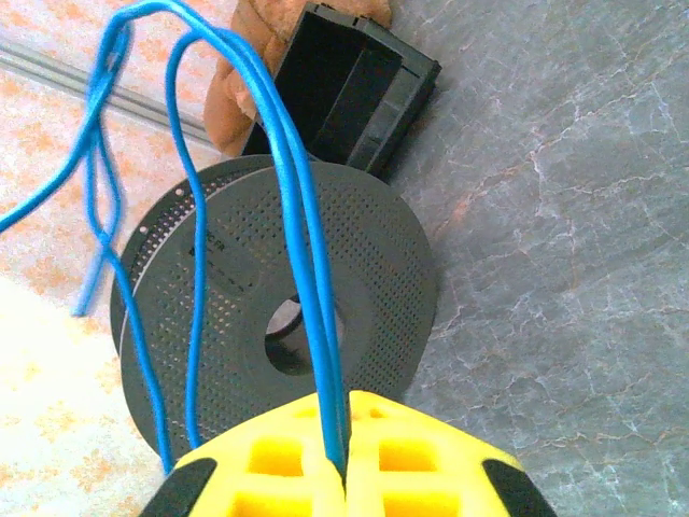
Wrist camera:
In this image, the spot at pixel (291, 35) is behind the spot at pixel (342, 449) by roughly 38.9 cm.
The spot at pixel (145, 319) and the spot at pixel (19, 111) are 69.1 cm apart.
Depth comparison of the spot at pixel (70, 393) and the spot at pixel (457, 267): the farther is the spot at pixel (70, 393).
The distance from the camera to the spot at pixel (19, 111) is 66.9 cm.
